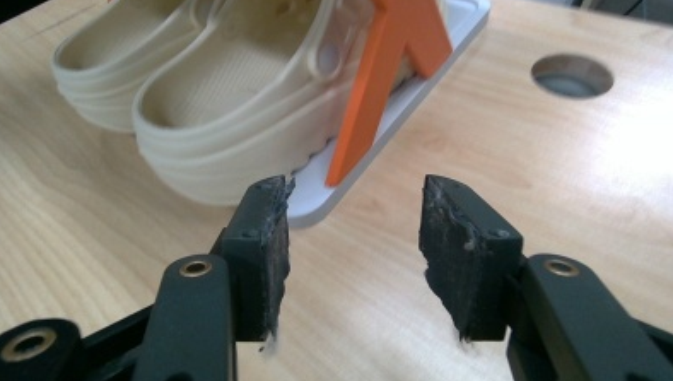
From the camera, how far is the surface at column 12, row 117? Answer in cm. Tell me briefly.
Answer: The camera is separated from the surface at column 12, row 117 by 30.5 centimetres.
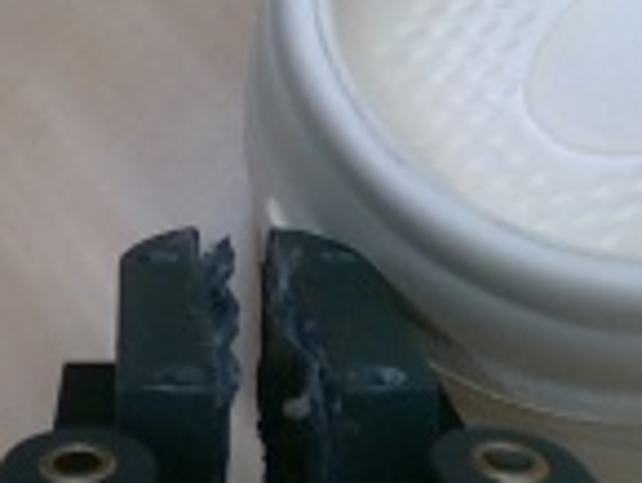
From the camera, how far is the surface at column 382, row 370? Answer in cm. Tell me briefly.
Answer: The camera is separated from the surface at column 382, row 370 by 7.6 centimetres.
